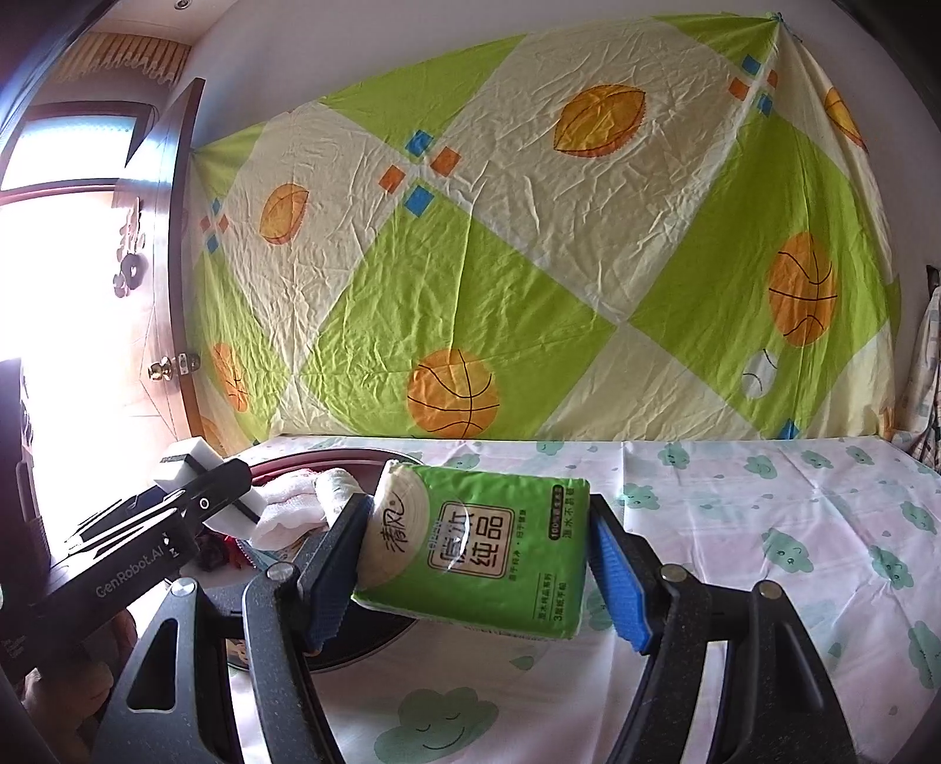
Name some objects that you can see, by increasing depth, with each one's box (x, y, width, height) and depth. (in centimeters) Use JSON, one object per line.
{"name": "dark round tray", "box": [227, 448, 190, 224], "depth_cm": 18.0}
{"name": "white cloth", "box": [248, 468, 79, 83], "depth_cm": 24.5}
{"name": "white cloth", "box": [315, 468, 48, 58], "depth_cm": 24.8}
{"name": "green patterned sheet", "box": [188, 15, 711, 438], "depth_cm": 36.9}

